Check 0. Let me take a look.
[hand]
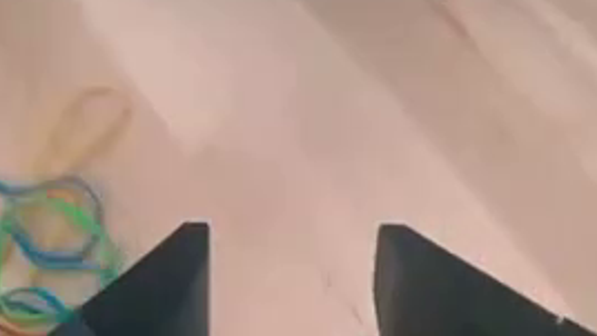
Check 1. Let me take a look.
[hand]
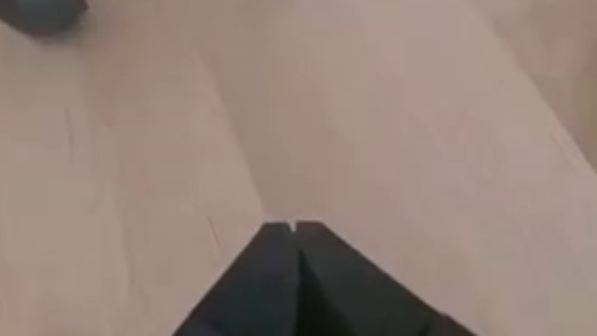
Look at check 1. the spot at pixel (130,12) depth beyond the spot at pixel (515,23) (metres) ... 0.044
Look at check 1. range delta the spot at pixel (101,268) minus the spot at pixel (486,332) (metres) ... 0.037
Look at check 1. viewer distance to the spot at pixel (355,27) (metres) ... 0.257
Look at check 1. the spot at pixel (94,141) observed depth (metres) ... 0.265
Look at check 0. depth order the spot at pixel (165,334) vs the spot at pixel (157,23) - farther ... spot at pixel (157,23)
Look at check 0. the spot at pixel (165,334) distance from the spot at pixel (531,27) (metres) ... 0.320
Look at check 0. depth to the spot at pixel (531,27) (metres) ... 0.356
